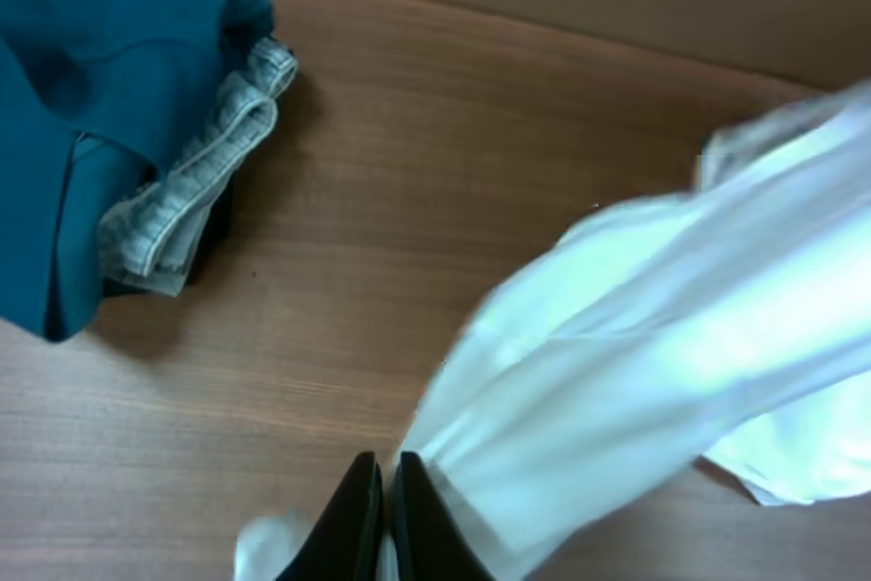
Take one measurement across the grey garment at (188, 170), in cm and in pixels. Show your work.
Actual size ≈ 18.2 cm
Edge pixels: (125, 282), (263, 39)
Size in the image = √((263 − 125)² + (282 − 39)²) = 279 px
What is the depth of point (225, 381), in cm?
34.6
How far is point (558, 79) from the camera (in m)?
0.46
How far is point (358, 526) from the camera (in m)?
0.07
